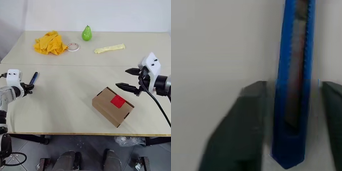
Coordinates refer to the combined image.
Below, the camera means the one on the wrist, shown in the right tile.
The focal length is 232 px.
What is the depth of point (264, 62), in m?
0.104
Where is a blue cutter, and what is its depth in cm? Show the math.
Pixel: (296, 40)
Endpoints: (280, 47), (312, 50)
Size in pixels = √((312 - 280)² + (50 - 47)²) = 32 px
Real size ≈ 1.5 cm
Depth = focal length · real size / size in pixels = 232 · 1.5 / 32 = 10.9 cm
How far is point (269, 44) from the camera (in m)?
0.105
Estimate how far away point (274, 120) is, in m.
0.101
